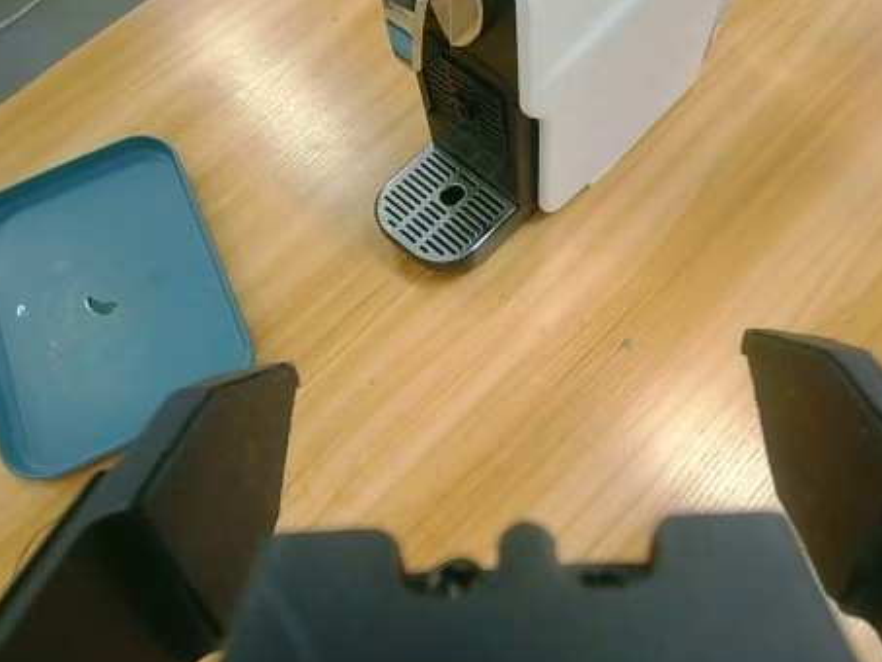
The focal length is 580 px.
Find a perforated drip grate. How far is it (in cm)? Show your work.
Location: (441, 213)
Opposite edges: (411, 255), (472, 176)
Span in the image = √((472 − 411)² + (255 − 176)²) = 100 px
Real span ≈ 7.2 cm
Depth = focal length × real span ÷ span in the image = 580 × 7.2 ÷ 100 = 41.8 cm
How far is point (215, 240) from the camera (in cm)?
42.5
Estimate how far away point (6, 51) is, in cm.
151.0
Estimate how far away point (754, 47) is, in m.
0.47
